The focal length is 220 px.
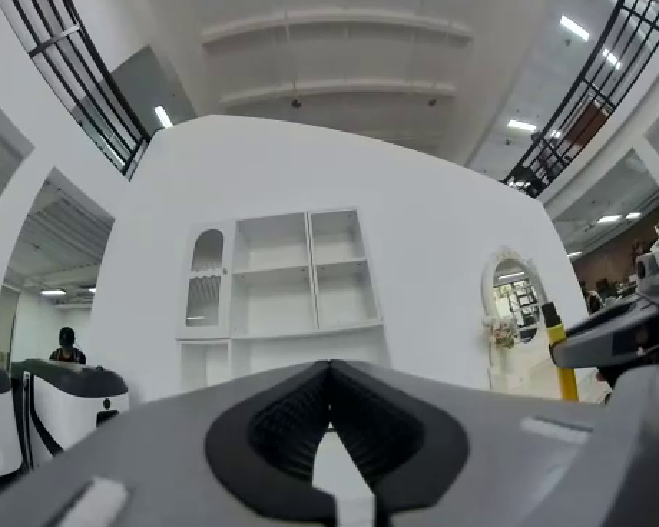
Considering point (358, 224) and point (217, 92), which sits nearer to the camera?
point (358, 224)

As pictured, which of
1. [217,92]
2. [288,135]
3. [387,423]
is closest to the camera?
[387,423]

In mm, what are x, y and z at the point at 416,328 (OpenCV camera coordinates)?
(494, 375, 1161)

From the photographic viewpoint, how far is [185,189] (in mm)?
1554

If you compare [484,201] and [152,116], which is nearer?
[484,201]

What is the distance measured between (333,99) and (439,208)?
4.201m

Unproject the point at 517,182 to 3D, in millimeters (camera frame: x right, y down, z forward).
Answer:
(4141, -1757, 3669)

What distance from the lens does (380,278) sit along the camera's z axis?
1274mm

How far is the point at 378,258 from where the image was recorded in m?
1.323

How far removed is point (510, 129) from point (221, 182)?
7118 mm

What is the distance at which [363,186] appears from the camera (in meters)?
1.550

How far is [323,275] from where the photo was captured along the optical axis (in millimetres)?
1191

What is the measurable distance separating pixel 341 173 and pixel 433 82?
456.9cm

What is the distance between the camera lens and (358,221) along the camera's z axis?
1148 millimetres

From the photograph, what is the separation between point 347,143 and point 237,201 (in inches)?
42.14

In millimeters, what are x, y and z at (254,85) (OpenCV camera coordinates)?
(-1581, -3727, 3590)

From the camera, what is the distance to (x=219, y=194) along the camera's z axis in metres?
1.522

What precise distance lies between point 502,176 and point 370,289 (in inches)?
274.87

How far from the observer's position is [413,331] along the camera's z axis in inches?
45.49

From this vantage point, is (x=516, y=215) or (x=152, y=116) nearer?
(x=516, y=215)

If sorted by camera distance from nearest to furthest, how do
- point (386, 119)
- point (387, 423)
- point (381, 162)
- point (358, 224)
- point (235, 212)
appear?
point (387, 423)
point (358, 224)
point (235, 212)
point (381, 162)
point (386, 119)

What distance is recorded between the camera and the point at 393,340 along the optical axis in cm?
113.9

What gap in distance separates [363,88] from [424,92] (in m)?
1.472
